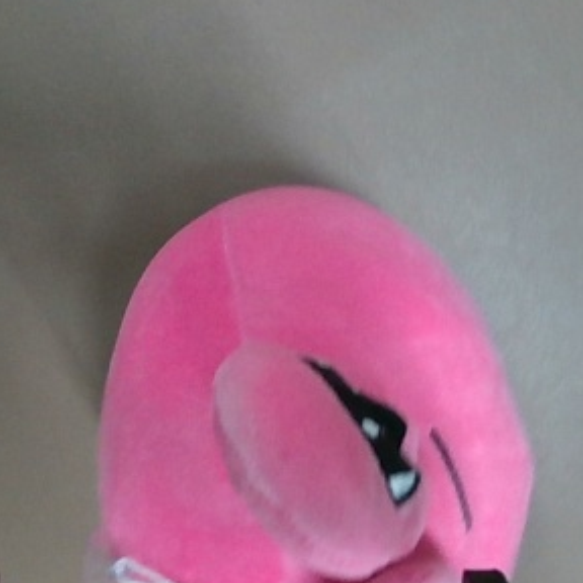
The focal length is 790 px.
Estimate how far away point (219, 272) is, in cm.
24.6
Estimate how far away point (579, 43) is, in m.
0.331
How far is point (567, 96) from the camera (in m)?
0.334
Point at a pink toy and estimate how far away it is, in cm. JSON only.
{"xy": [312, 448], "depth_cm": 16.8}
